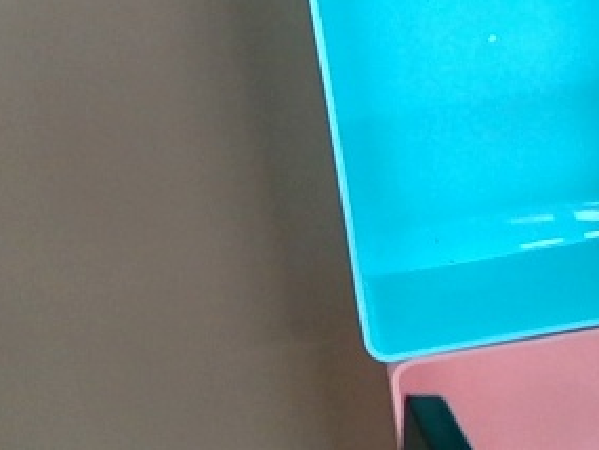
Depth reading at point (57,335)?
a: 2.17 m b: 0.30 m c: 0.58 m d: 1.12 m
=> c
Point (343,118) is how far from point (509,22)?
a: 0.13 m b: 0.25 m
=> a
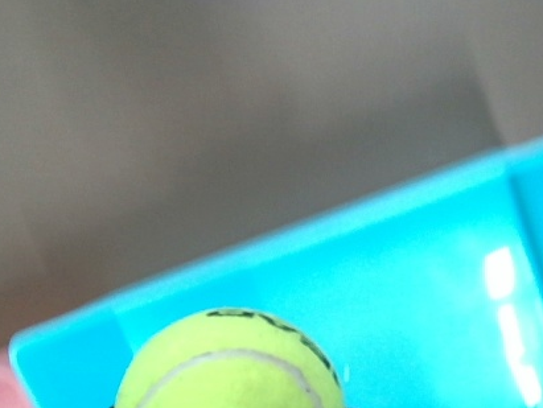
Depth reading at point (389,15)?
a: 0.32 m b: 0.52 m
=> a
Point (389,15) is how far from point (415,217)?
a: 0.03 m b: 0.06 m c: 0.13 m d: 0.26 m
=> c
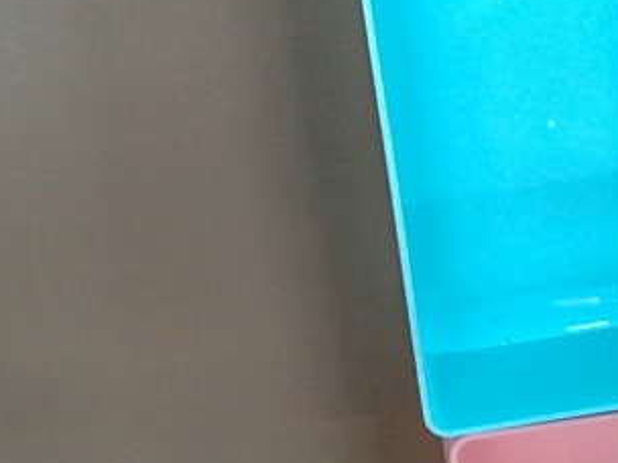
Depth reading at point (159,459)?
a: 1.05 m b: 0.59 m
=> b
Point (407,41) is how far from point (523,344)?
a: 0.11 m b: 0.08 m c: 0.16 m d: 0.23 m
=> d
